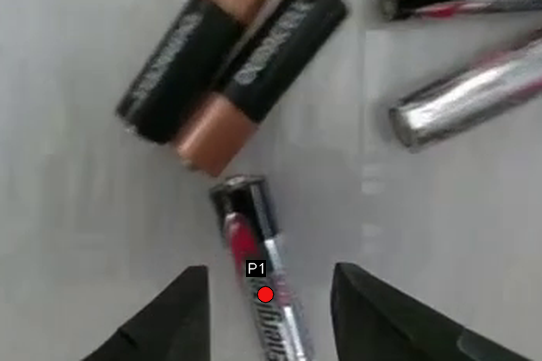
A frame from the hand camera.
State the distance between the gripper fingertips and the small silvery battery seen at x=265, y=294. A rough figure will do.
Right now, the small silvery battery seen at x=265, y=294 is 13 millimeters from the gripper tips.
